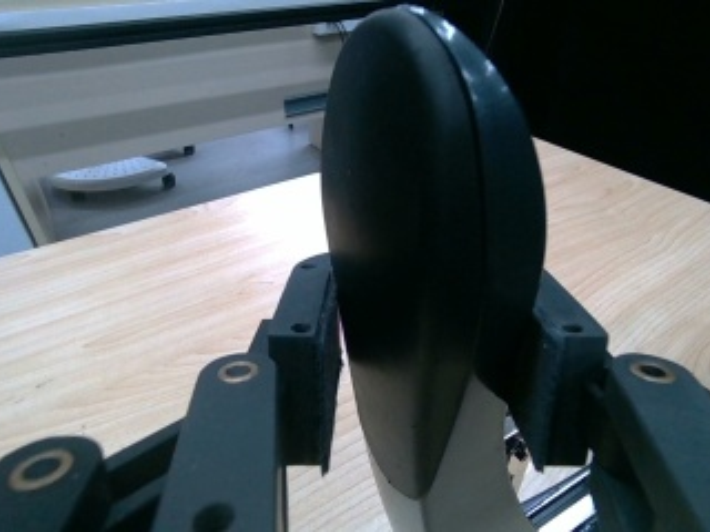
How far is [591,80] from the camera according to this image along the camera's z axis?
4.135 ft

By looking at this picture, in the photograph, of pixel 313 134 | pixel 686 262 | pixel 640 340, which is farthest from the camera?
pixel 313 134

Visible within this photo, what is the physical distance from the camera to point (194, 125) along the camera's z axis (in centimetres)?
147.8

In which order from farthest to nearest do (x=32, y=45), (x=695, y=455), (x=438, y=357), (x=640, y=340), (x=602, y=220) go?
(x=32, y=45)
(x=602, y=220)
(x=640, y=340)
(x=438, y=357)
(x=695, y=455)

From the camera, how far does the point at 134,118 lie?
1369 mm

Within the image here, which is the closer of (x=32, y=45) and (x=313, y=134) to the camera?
(x=32, y=45)

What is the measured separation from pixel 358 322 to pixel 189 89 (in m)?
1.497

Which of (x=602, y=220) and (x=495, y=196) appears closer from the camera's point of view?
(x=495, y=196)

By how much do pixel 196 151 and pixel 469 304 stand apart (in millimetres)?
2339

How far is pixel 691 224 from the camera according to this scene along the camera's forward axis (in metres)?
0.502

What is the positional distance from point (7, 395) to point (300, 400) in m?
0.354

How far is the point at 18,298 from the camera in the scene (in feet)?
1.400

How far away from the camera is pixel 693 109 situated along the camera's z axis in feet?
3.389

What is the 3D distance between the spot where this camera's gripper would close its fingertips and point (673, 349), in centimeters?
33.9

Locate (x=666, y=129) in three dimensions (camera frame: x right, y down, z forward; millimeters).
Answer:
(726, -318, 1097)

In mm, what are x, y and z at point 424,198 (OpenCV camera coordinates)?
(10, -10, 70)

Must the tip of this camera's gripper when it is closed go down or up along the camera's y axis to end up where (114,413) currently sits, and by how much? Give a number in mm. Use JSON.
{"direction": "down", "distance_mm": 91}

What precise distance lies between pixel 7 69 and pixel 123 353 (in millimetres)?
1142

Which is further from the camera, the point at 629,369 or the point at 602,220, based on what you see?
the point at 602,220

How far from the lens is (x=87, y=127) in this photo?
1.310 metres

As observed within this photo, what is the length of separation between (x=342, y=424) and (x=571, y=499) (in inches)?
5.44

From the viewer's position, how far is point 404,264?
0.076 meters

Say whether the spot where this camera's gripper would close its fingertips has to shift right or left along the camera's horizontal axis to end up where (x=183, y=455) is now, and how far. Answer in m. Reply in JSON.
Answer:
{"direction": "left", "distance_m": 0.032}

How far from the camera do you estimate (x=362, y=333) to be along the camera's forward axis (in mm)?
93

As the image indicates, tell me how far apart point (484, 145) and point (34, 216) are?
1.562m

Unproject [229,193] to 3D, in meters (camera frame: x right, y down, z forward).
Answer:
(-0.487, -0.282, 1.887)

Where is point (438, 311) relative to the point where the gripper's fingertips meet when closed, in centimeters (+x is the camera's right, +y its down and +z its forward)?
(0.1, 0.0, -4.0)
